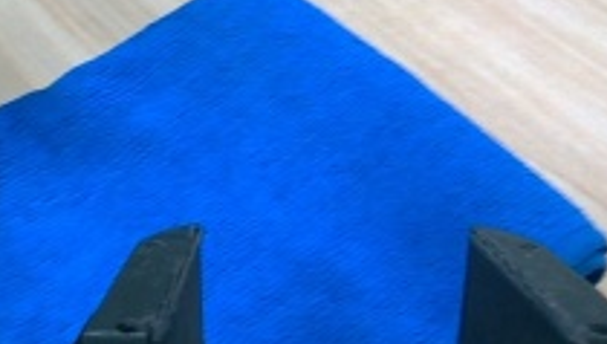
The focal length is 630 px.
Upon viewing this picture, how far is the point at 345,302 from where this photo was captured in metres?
0.154

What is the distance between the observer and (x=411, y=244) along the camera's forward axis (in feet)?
0.524

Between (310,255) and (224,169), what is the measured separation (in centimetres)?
4.0

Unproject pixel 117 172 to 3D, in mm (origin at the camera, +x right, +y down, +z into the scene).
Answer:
(-56, 0, 186)

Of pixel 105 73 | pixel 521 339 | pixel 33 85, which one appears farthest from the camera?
pixel 33 85

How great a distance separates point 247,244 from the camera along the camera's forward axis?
0.168 m

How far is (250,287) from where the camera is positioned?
15.9 cm

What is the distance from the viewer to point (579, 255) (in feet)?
0.490

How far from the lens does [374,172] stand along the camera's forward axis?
6.81 inches

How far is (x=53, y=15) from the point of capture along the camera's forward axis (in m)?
0.266

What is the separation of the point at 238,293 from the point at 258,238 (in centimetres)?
1.7

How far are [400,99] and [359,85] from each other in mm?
13

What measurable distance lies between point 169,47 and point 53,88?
39mm

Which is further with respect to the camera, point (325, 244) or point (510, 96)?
point (510, 96)

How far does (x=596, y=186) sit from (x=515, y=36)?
0.072 m

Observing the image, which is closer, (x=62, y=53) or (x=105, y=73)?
(x=105, y=73)

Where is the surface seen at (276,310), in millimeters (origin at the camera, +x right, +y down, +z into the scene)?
(-7, 35, 154)

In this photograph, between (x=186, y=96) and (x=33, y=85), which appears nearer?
(x=186, y=96)

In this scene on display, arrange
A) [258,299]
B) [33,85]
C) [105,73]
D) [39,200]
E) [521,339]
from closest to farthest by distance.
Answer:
[521,339]
[258,299]
[39,200]
[105,73]
[33,85]

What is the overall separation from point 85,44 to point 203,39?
0.069 m

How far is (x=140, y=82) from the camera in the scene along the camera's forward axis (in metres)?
0.202

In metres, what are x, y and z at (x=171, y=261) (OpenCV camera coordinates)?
(-0.019, 0.013, 0.088)

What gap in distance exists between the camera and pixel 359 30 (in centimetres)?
24.5
